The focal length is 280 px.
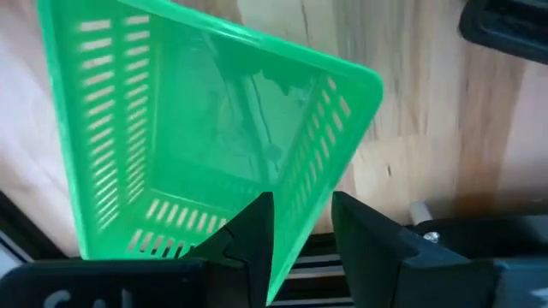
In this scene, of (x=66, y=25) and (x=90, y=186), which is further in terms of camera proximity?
(x=90, y=186)

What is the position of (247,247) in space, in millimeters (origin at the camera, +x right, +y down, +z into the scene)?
(-7, 21, 64)

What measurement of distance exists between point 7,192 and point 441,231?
31.8 cm

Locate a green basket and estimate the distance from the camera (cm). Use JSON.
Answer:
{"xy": [215, 145], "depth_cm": 17.3}

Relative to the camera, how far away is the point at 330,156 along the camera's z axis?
0.115 meters

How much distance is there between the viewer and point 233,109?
0.158 metres

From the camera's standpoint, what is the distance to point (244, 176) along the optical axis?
0.605 ft

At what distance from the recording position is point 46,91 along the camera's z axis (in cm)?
16.6

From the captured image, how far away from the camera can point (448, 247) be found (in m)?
0.174

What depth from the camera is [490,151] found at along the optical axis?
0.165 metres

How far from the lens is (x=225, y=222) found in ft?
0.655

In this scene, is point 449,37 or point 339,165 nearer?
point 339,165

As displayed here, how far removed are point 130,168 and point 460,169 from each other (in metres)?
0.203

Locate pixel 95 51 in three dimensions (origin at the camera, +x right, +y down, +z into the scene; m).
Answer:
(-0.072, -0.042, 0.108)

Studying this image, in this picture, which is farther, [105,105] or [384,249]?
[105,105]

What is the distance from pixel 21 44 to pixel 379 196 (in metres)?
0.233

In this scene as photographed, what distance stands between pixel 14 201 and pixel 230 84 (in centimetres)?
21.5

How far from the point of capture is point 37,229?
0.239 m
